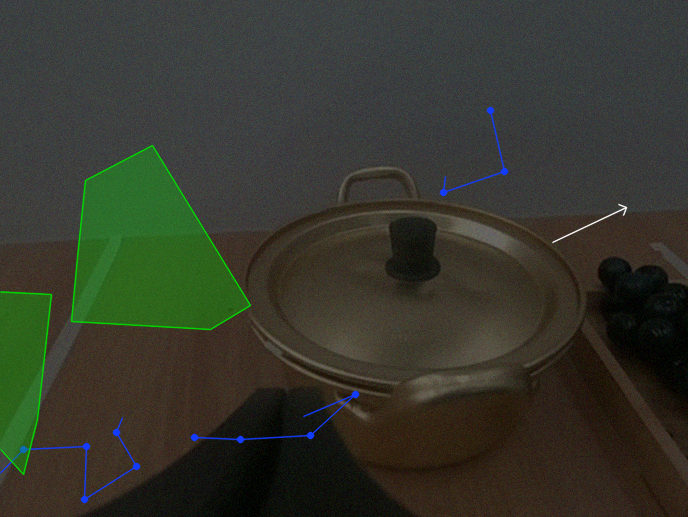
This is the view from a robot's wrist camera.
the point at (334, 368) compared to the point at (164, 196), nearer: point at (334, 368)
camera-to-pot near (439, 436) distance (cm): 24.5
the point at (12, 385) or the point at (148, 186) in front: point at (12, 385)
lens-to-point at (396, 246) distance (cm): 27.8
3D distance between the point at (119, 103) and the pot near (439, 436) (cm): 34.7
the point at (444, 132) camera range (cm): 46.8
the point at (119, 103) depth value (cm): 43.6
